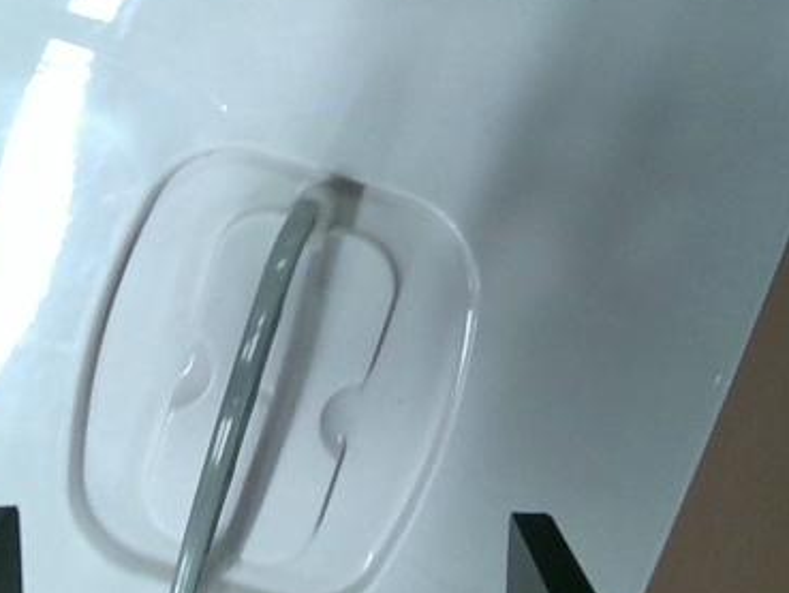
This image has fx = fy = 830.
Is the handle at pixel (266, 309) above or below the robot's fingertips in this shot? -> Above
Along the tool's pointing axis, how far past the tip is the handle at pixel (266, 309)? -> 71 millimeters
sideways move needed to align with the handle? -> Left by 5 millimeters
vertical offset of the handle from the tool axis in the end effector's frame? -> Up by 30 millimeters
